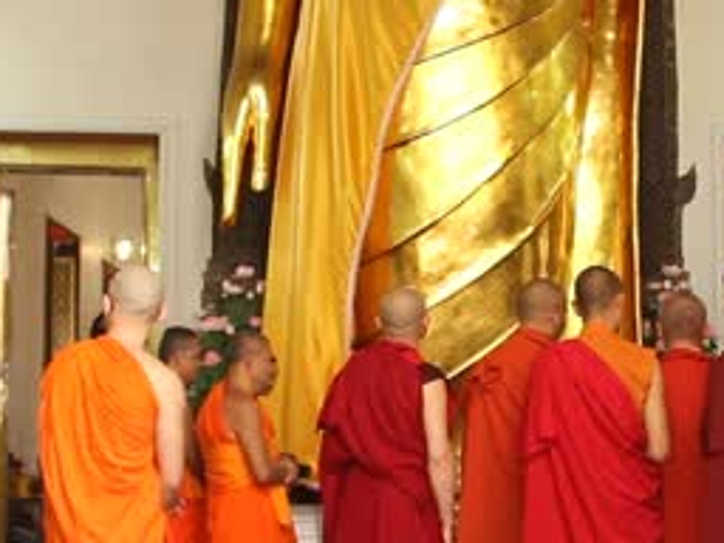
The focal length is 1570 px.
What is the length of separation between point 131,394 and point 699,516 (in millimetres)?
1835

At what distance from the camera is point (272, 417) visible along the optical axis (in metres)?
6.39

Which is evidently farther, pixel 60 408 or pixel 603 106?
pixel 603 106

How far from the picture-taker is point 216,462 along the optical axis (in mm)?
5589

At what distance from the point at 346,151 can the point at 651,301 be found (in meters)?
2.15

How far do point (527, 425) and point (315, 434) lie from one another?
5.59 feet

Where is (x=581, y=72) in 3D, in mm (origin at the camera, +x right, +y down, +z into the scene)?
(1045, -953, 7426)

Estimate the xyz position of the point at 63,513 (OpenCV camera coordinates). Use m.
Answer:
(-0.77, 0.63, 4.17)

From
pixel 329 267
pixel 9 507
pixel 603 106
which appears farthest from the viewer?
pixel 9 507

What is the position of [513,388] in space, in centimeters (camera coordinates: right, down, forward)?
(49, 38, 504)

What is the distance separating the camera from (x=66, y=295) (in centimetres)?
1143

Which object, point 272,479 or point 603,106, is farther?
point 603,106

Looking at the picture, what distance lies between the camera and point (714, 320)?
8.77 meters

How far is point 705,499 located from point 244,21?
4060 millimetres

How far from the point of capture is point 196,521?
601cm

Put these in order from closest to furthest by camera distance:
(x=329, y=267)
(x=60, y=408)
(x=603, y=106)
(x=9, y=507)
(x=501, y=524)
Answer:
(x=60, y=408) < (x=501, y=524) < (x=329, y=267) < (x=603, y=106) < (x=9, y=507)

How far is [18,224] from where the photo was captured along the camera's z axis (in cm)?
1016

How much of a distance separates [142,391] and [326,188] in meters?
2.49

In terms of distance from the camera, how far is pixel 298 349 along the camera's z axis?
6.37m

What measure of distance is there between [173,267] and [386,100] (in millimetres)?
2473

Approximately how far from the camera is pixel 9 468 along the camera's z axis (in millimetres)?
9435

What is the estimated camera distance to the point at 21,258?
34.2ft
